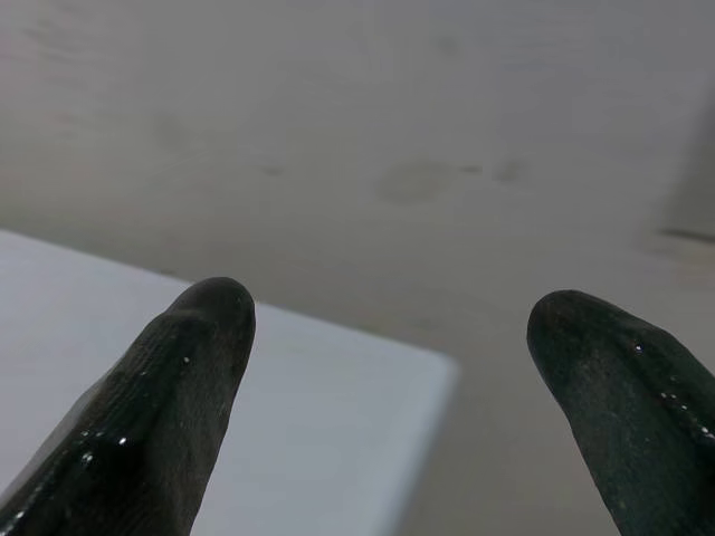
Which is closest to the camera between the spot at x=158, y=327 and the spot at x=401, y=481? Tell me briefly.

That's the spot at x=158, y=327.

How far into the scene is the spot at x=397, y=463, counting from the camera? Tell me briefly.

Roughly 0.295 meters.

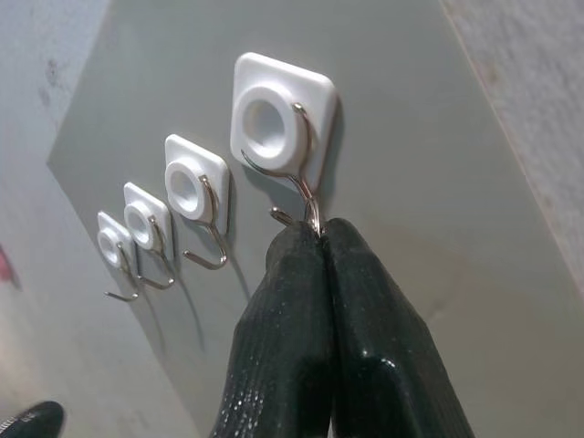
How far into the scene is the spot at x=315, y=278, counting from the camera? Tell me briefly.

Roughly 0.070 meters.

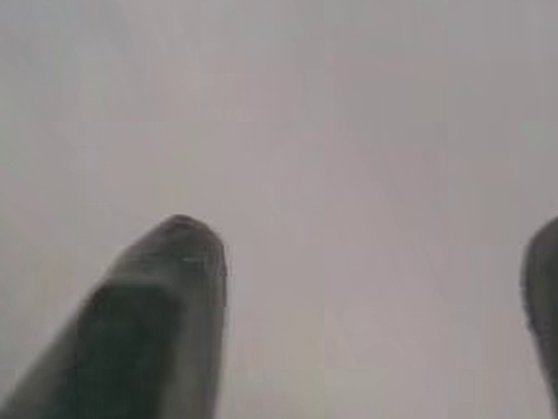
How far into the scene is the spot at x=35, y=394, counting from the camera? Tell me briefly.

Roughly 0.066 meters.

